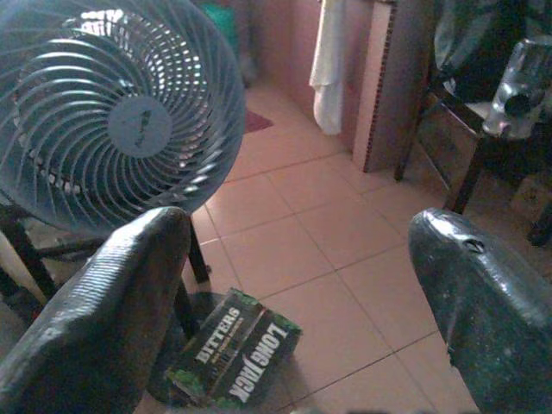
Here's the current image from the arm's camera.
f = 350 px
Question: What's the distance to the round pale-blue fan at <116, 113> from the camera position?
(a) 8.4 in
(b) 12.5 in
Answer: b

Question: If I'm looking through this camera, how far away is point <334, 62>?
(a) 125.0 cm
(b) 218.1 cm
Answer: a

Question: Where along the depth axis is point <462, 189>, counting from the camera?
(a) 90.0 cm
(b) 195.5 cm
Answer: a

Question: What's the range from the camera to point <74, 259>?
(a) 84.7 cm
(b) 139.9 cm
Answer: a

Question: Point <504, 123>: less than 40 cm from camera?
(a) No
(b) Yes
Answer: a

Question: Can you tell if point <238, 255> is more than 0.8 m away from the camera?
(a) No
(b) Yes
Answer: b

